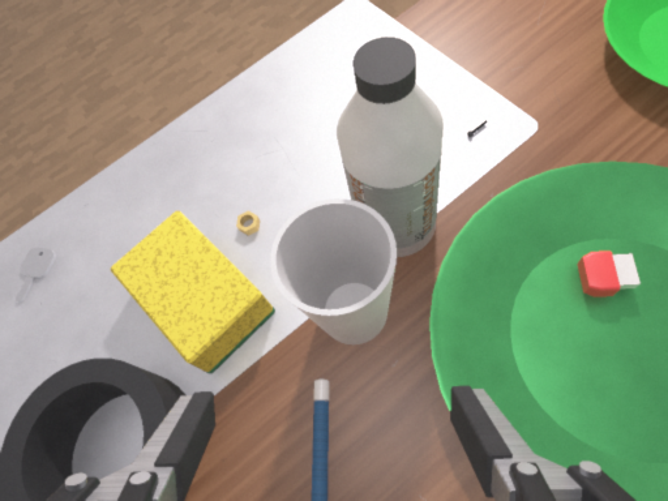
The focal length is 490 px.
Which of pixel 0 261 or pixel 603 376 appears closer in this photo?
pixel 603 376

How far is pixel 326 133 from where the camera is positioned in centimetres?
41.9

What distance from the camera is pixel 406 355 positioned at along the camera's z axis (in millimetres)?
332

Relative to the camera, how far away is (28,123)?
1440mm

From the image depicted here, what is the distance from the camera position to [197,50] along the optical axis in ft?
4.793

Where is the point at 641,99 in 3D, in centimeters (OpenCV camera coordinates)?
(24.2, -11.9, 38.7)

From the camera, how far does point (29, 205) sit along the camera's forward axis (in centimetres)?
130.9

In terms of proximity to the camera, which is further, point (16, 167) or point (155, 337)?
point (16, 167)

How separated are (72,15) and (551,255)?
180.7 centimetres

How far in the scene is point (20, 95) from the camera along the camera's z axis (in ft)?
4.902

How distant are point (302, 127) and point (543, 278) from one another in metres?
0.230

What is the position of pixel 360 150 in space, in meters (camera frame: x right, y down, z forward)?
(0.014, -0.053, 0.260)

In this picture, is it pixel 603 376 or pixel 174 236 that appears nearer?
pixel 603 376

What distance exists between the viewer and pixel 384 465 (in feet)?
1.004

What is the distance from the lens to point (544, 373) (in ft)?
1.018

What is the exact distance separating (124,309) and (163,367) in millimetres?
59

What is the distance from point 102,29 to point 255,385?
5.299 feet
